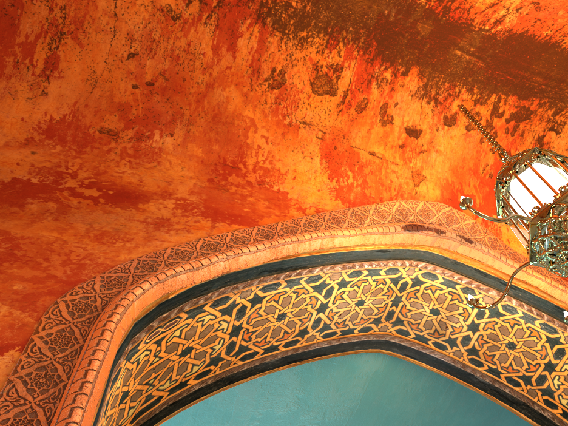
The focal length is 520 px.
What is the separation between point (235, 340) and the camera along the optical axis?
341cm

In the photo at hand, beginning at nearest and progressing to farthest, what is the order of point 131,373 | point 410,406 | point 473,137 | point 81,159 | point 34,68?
point 131,373 → point 81,159 → point 34,68 → point 473,137 → point 410,406

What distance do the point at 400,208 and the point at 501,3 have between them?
62.8 inches

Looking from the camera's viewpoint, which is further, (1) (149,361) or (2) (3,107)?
(2) (3,107)

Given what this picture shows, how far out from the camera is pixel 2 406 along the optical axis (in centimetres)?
194

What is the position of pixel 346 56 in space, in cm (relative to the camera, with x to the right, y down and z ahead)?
(46, -118, 396)

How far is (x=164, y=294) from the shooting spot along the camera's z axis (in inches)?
104

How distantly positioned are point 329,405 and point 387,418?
2.09 ft

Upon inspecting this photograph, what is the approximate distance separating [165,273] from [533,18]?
3014mm

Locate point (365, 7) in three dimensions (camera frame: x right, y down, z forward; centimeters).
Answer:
(56, -146, 374)

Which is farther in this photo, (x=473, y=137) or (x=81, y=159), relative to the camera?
(x=473, y=137)

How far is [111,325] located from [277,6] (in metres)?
2.51

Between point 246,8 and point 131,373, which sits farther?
point 246,8

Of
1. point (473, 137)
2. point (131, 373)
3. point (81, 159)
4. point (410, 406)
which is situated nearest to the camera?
point (131, 373)

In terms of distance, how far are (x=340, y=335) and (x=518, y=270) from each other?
190cm

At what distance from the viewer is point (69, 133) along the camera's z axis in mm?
3564

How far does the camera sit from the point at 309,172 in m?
3.84

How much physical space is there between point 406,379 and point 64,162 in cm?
324

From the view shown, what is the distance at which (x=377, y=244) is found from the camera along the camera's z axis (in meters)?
3.61

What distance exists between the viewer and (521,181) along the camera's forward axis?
249 centimetres

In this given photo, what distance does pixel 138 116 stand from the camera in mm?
3724

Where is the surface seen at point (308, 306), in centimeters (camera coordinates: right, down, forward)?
(18, 65, 365)

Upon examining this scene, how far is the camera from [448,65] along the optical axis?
3.97 meters
